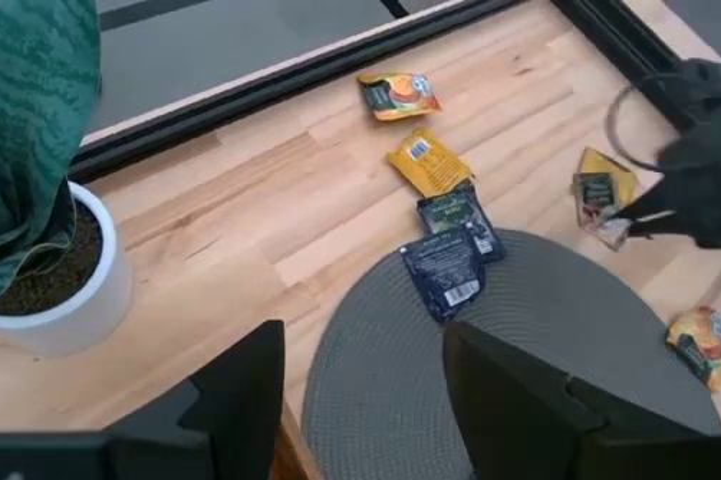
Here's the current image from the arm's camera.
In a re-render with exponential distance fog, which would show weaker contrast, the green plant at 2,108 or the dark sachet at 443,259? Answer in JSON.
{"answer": "the dark sachet"}
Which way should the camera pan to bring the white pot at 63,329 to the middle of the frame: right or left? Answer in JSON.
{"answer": "left"}
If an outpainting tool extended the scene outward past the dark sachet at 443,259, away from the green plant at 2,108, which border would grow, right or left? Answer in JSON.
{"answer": "right"}
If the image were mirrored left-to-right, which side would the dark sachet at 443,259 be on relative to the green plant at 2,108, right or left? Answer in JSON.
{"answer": "left"}
